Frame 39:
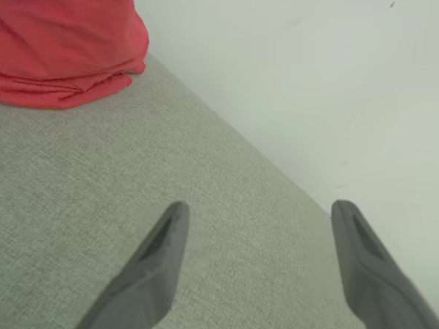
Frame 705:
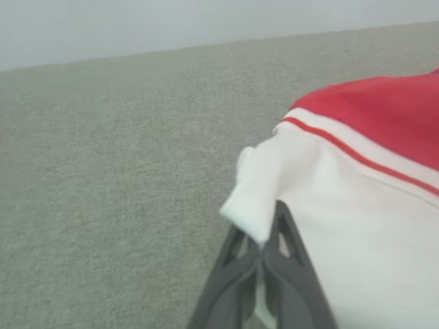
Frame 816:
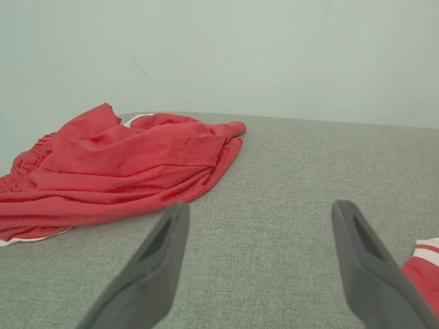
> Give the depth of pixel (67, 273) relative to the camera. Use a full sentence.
Measured from the camera, pixel (67, 273) is 24.3 cm away.
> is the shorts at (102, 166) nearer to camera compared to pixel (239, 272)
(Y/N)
N
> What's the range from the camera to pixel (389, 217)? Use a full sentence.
Seen from the camera, pixel (389, 217) lies at a depth of 25.9 cm.
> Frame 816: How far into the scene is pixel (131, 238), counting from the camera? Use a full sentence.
The depth at pixel (131, 238) is 26.3 cm.
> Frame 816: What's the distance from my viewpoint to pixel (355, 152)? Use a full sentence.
The range from the camera to pixel (355, 152) is 35.7 cm.
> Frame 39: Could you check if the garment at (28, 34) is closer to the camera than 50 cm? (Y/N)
Y
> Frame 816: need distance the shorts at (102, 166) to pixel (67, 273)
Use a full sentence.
The direct distance between the shorts at (102, 166) and pixel (67, 273) works out to 8.6 cm.
